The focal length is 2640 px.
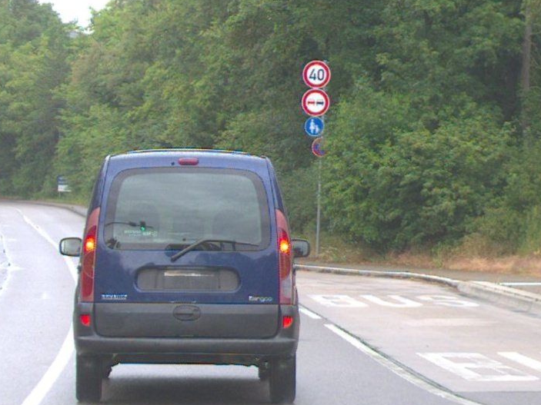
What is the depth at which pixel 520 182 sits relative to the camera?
53.8 meters

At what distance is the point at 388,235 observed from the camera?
55.3 m

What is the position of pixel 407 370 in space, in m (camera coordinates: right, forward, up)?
(1.17, 22.50, -1.43)

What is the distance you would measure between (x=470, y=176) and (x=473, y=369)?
3091 centimetres

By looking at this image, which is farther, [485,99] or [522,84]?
[522,84]

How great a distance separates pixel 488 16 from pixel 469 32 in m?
0.54

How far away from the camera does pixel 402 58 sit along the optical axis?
5904 centimetres

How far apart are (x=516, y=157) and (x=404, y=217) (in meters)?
2.96

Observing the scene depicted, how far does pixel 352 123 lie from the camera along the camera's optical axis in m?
57.2

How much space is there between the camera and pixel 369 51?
2316 inches

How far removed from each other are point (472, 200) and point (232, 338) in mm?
35011

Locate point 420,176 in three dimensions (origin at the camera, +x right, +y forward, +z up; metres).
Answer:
(3.11, 54.64, 0.53)

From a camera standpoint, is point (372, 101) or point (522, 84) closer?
point (372, 101)

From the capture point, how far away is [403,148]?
5512 centimetres

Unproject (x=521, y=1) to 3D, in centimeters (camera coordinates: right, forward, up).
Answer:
(546, 5733, 434)

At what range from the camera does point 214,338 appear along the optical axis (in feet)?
59.3

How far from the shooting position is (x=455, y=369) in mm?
22963

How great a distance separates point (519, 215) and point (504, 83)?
4.84 m

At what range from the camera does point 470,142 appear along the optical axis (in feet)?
178

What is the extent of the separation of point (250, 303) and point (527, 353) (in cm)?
761
